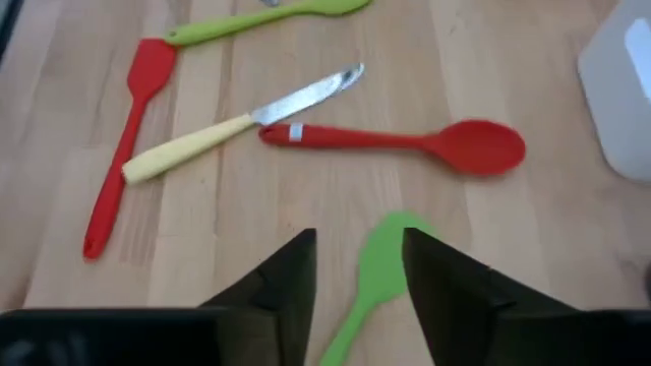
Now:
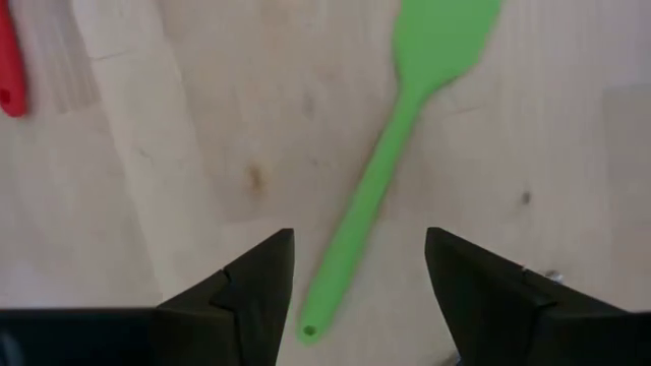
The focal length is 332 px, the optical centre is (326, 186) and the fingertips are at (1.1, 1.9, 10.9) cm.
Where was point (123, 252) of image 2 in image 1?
out of view
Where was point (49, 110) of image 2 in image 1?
[113, 258]
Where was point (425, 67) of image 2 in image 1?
[374, 284]
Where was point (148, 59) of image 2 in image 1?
[195, 243]
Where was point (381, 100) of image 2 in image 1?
[346, 294]
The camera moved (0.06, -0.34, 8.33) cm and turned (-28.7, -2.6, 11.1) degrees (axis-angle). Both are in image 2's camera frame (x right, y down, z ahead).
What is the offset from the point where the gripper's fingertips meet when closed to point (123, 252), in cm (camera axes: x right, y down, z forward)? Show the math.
Match in image 1: out of view, so can't triangulate
Depth: about 18.6 cm
Right of the camera = (x - centre x) * depth / focal length = (123 - 326) * 18.6 / 332 = -11.4 cm
Down from the camera = (y - centre y) * depth / focal length = (252 - 186) * 18.6 / 332 = 3.7 cm
Offset = (right, down, depth) - fingertips = (-11.4, 3.7, 18.6) - (1.1, 1.9, 10.9) = (-12.5, 1.8, 7.7) cm
Between the fingers? no
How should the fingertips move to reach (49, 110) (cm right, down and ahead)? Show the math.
Match in image 1: (113, 258)
Lens distortion: small
Without the rotation = (113, 258) rotated by (28.7, 2.6, -11.1) degrees = (137, 127)
Shift in x = 137 - 49 = 88 px
Pixels from centre = 137 - 326 = -189 px
Depth = (focal length * move right - pixels from centre * move ahead) / shift = (332 * 0.06 - (-189) * 8.33) / 88 = (19.92 - (-1574.37)) / 88 = 1594.29 / 88 = 18.1 cm
Right of the camera: about -15.3 cm
Down from the camera: about -4.2 cm
Offset = (right, down, depth) - fingertips = (-15.3, -4.2, 18.1) - (1.1, 1.9, 10.9) = (-16.4, -6.1, 7.2) cm
Between the fingers? no
